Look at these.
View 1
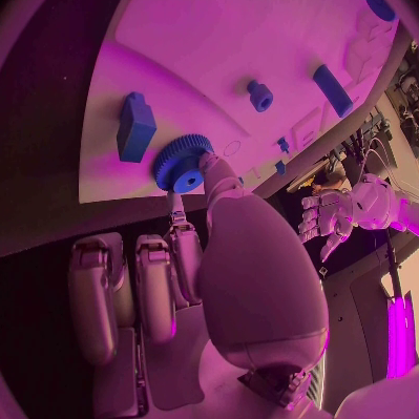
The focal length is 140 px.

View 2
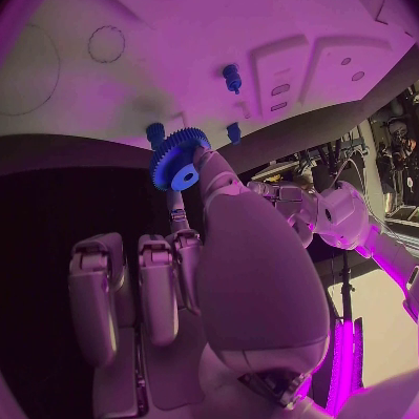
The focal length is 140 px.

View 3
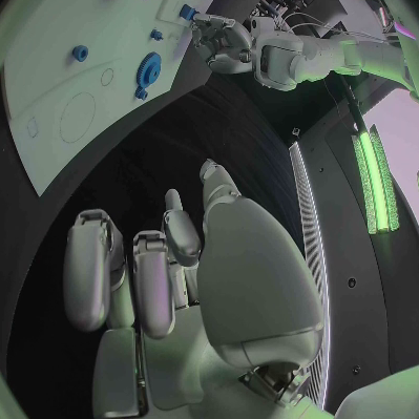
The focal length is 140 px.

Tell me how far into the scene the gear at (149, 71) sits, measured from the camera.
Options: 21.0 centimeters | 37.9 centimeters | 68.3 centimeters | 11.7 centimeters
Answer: 21.0 centimeters
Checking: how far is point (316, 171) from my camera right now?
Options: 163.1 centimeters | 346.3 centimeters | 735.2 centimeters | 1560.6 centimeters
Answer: 163.1 centimeters
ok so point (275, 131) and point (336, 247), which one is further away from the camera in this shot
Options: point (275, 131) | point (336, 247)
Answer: point (275, 131)
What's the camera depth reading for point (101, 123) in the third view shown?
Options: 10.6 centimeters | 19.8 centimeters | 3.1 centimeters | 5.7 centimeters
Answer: 19.8 centimeters
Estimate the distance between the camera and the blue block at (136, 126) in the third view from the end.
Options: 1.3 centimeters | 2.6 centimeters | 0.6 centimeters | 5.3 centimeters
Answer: 5.3 centimeters
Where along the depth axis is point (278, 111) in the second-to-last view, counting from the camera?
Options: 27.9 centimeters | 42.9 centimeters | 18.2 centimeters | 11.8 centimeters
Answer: 18.2 centimeters
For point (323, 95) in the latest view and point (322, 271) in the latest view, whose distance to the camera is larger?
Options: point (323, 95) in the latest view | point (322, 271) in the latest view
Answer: point (323, 95) in the latest view
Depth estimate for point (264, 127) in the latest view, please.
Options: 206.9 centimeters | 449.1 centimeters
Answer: 206.9 centimeters
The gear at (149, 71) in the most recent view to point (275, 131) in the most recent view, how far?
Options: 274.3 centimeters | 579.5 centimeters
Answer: 274.3 centimeters
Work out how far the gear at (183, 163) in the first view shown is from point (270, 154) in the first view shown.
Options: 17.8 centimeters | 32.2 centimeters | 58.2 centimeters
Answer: 17.8 centimeters
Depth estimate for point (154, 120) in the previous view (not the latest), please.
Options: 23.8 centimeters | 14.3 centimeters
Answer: 14.3 centimeters
